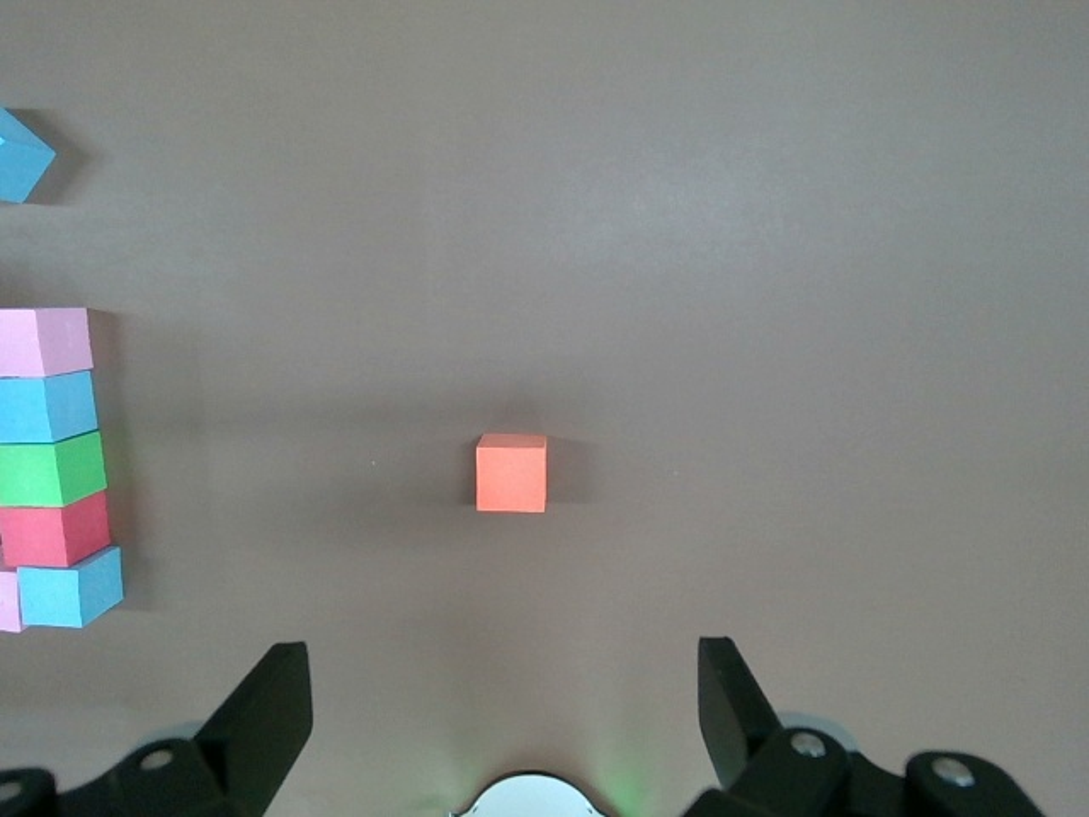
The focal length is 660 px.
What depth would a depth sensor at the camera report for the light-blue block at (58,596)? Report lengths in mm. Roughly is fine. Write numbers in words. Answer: six hundred twenty-eight millimetres
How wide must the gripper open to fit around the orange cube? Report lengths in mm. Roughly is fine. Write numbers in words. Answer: sixty-one millimetres
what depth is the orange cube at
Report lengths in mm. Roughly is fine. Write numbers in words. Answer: five hundred eighty-nine millimetres
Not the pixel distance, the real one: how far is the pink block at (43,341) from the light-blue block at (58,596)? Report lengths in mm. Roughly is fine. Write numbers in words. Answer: two hundred forty-six millimetres
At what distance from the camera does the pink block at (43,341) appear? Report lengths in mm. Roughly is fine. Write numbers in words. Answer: five hundred eighty-four millimetres
